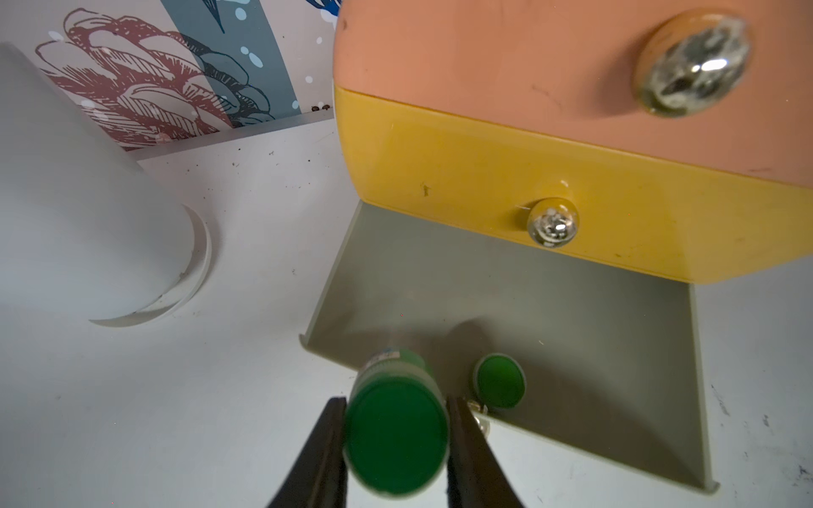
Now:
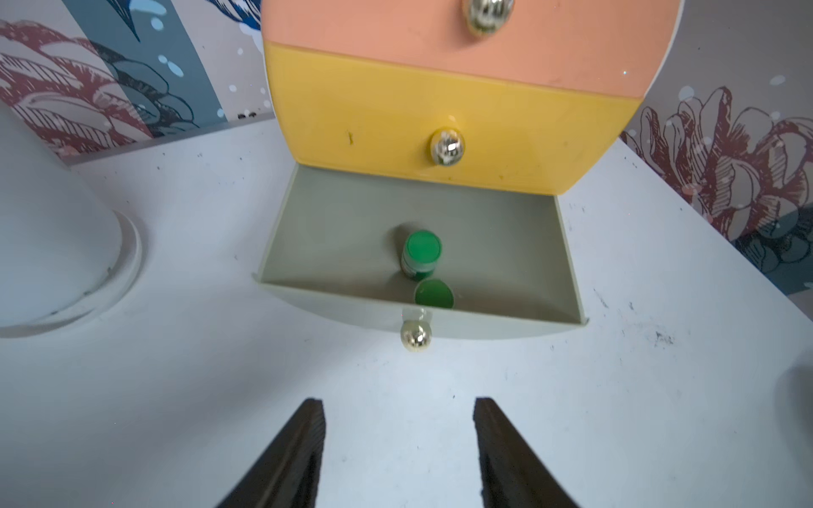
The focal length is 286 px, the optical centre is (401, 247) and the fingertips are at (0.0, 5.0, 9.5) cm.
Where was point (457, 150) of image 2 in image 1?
[567, 231]
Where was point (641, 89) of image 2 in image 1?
out of view
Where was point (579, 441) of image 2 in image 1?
out of view
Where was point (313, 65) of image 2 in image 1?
[390, 116]
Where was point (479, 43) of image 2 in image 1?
[640, 112]
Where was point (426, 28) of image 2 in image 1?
[560, 88]
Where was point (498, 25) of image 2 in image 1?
[694, 107]
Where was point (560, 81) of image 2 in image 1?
[771, 170]
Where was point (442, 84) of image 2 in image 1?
[565, 153]
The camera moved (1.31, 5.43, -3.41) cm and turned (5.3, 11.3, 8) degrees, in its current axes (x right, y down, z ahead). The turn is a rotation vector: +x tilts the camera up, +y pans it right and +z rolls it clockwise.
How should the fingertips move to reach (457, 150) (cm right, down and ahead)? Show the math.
Same point in image 1: (567, 231)
Lens distortion: small
Without the rotation = (567, 231) rotated by (-5.3, -11.3, -8) degrees = (497, 241)
Disparity in y = 241 - 150 = 91 px
Pixels from centre = 241 - 247 = -6 px
Depth = (focal length * move down - pixels from centre * move ahead) / disparity = (286 * 5.43 - (-6) * (-3.41)) / 91 = (1552.98 - 20.46) / 91 = 1532.52 / 91 = 16.8 cm
Right of the camera ≈ 3.3 cm
Down from the camera ≈ -5.4 cm
From the fingertips = (right, down, depth) - fingertips = (3.3, -5.4, 16.8) - (0.0, 5.0, 9.5) = (3.3, -10.4, 7.3) cm
Between the fingers? no
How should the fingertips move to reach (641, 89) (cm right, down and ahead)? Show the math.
Same point in image 1: out of view, so can't triangulate
Depth ≈ 15.9 cm
Right of the camera ≈ 13.4 cm
Down from the camera ≈ -8.3 cm
From the fingertips = (right, down, depth) - fingertips = (13.4, -8.3, 15.9) - (0.0, 5.0, 9.5) = (13.4, -13.3, 6.4) cm
Between the fingers? no
